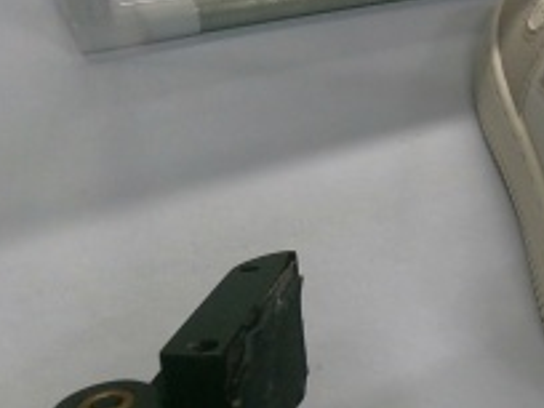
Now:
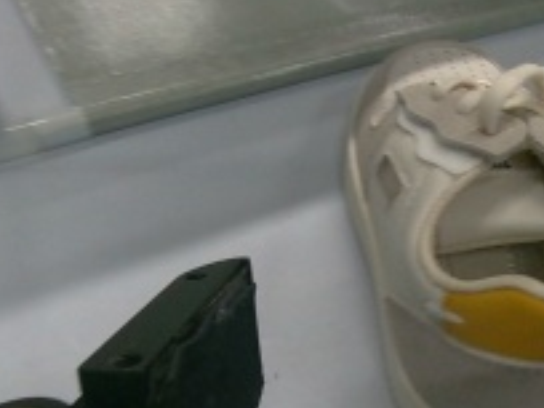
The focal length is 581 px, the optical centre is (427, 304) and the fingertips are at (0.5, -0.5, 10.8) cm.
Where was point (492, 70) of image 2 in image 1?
out of view
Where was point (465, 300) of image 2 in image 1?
out of view
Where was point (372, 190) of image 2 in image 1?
[530, 101]
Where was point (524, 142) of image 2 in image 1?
out of view
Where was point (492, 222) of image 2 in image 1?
out of view
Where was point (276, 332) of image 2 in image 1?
[411, 256]
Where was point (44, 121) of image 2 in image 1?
[152, 3]
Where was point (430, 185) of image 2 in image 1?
out of view
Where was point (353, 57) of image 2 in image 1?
out of view
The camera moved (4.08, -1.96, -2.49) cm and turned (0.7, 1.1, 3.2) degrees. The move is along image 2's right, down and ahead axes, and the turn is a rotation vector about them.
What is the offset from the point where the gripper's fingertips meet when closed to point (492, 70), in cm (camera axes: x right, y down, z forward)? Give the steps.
Same point in image 1: out of view, so can't triangulate
Estimated depth ≈ 20.8 cm
Right of the camera = (x - centre x) × depth / focal length = (492 - 427) × 20.8 / 581 = 2.3 cm
Down from the camera = (y - centre y) × depth / focal length = (70 - 304) × 20.8 / 581 = -8.4 cm
Offset = (right, down, depth) - fingertips = (2.3, -8.4, 20.8) - (0.5, -0.5, 10.8) = (1.8, -7.9, 10.0) cm
If I closed now, would that point be between the fingertips? no
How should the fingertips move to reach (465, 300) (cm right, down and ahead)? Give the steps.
Same point in image 1: out of view, so can't triangulate
Estimated depth ≈ 13.3 cm
Right of the camera = (x - centre x) × depth / focal length = (465 - 427) × 13.3 / 581 = 0.9 cm
Down from the camera = (y - centre y) × depth / focal length = (300 - 304) × 13.3 / 581 = -0.1 cm
Offset = (right, down, depth) - fingertips = (0.9, -0.1, 13.3) - (0.5, -0.5, 10.8) = (0.4, 0.4, 2.5) cm
If I closed now, would that point be between the fingertips? no
